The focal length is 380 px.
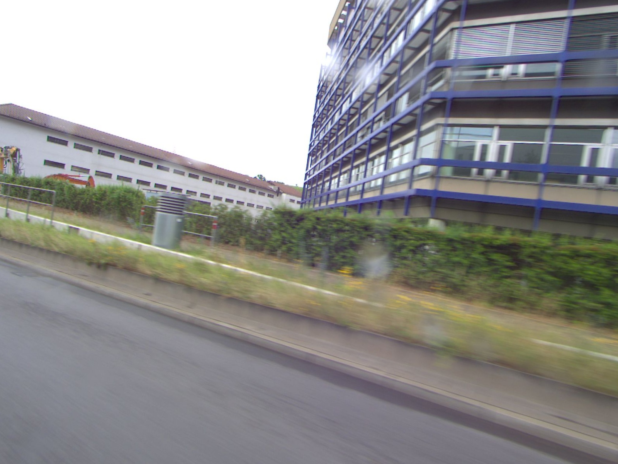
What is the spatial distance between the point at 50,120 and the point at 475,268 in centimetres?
6761

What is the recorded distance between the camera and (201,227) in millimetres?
16896

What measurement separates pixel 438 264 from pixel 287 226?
5507mm

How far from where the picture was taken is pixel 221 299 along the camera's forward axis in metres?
6.44

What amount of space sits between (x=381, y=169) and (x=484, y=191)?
348 inches

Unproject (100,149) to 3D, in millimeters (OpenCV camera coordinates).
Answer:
(-33317, -12634, 61501)

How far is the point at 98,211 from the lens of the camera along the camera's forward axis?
21546 mm

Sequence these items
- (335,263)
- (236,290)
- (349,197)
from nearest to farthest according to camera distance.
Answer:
(236,290) → (335,263) → (349,197)

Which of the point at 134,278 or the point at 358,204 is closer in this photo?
the point at 134,278

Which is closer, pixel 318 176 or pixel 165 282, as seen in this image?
pixel 165 282

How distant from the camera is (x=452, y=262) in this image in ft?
35.2

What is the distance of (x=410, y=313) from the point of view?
5.25 metres

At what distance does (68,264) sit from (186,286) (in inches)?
159

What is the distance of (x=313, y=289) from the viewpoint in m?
7.39

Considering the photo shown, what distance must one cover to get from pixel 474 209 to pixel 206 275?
11.4m

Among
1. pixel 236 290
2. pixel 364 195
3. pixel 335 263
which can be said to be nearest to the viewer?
pixel 236 290

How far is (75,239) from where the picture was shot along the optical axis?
1136 centimetres

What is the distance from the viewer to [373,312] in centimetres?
590

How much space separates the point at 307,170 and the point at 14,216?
39.8 m

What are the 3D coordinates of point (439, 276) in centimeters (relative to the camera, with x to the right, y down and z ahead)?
(381, 125, 1106)

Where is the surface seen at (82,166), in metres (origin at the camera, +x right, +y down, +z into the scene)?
(-35.05, -9.76, 59.45)

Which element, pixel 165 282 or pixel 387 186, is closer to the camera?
pixel 165 282

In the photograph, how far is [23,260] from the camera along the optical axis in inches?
402
